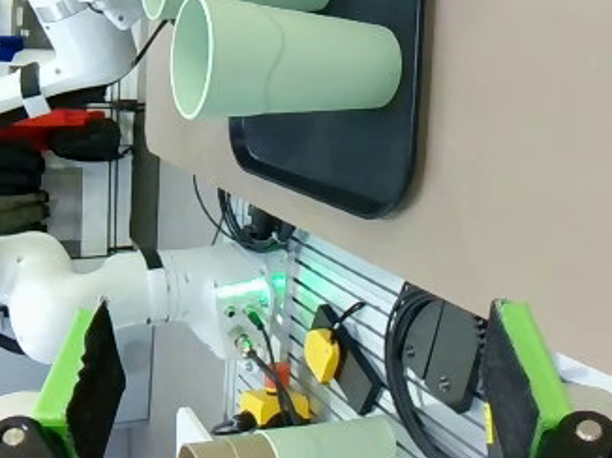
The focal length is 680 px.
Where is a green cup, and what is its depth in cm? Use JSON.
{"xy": [246, 59], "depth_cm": 44.1}
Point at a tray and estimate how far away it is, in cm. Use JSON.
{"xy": [350, 160], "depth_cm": 57.4}
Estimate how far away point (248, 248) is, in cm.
100.9
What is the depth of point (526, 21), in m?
0.398
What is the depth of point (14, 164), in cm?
393.9
